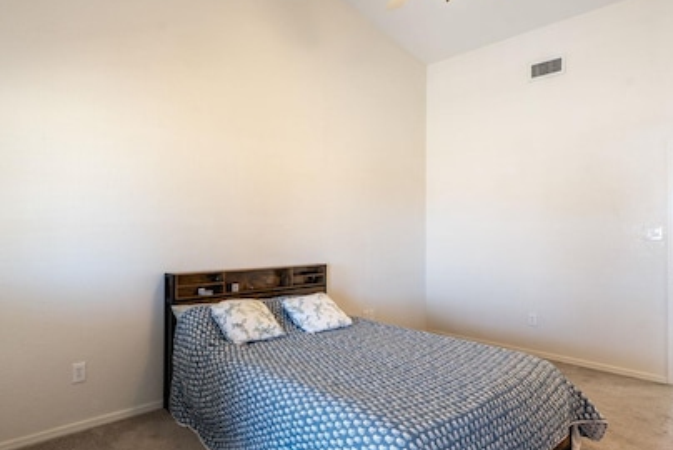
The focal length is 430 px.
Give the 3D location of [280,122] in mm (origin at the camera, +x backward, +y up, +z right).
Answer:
(-3692, 892, -501)

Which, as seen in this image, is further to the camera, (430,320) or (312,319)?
(430,320)

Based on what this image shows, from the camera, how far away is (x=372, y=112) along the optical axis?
14.8 ft

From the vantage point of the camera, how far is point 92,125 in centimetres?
266

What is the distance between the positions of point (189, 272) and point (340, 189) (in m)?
1.73

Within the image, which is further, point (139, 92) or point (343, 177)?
point (343, 177)

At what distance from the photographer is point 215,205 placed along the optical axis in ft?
10.7

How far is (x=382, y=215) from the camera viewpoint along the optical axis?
4596 millimetres

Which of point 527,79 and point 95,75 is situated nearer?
point 95,75

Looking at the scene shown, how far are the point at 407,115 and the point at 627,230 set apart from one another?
7.83 ft

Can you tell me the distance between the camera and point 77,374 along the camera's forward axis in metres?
2.61

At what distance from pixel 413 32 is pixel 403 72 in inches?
17.7

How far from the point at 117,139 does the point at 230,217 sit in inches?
39.3

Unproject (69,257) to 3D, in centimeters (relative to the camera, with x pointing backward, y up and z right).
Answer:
(-256, -20, -169)

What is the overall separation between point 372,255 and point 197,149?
2.14m

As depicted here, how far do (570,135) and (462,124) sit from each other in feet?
3.61

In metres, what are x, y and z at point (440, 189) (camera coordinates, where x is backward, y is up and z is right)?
(-5.05, 0.42, 1.18)

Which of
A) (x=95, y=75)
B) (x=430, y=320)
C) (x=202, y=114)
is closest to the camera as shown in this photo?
(x=95, y=75)

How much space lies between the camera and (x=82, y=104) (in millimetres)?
2619

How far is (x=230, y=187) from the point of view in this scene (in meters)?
3.36

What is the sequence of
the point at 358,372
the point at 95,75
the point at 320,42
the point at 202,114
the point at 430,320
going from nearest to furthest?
the point at 358,372 → the point at 95,75 → the point at 202,114 → the point at 320,42 → the point at 430,320

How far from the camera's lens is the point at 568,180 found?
13.7 ft

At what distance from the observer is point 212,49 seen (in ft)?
10.7
